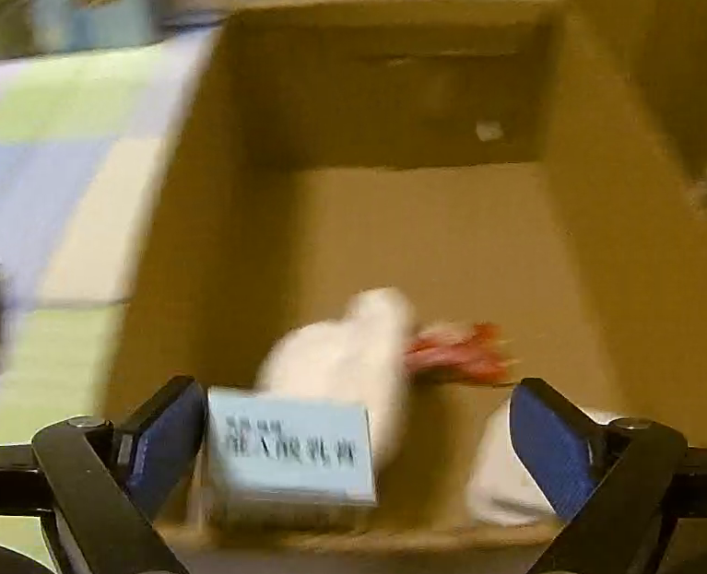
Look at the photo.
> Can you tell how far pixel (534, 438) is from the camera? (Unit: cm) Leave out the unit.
11.9
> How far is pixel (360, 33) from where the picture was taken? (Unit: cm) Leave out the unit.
40.8
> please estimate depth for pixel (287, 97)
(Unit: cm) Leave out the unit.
44.1
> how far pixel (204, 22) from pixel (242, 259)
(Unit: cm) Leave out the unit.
35.1
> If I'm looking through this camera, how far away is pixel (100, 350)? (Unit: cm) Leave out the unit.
37.8
